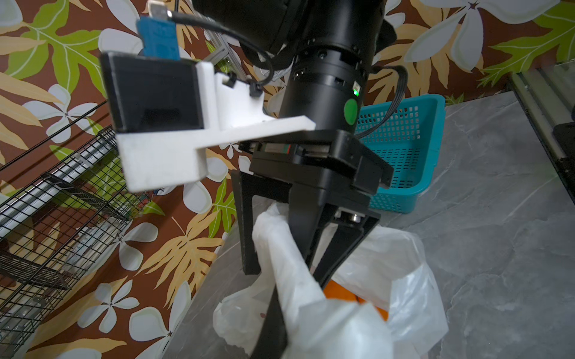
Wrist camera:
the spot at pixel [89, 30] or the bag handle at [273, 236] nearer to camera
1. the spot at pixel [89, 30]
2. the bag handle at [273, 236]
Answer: 2.
